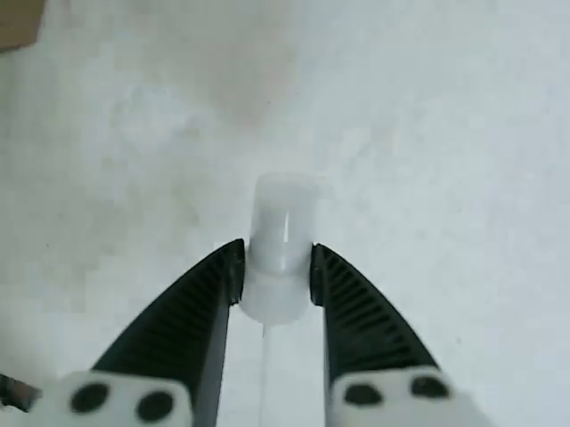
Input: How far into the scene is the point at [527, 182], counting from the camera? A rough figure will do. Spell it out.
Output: eighteen centimetres
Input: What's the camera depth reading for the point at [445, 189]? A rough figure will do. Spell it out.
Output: eighteen centimetres
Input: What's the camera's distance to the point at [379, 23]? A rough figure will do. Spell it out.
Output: fifteen centimetres
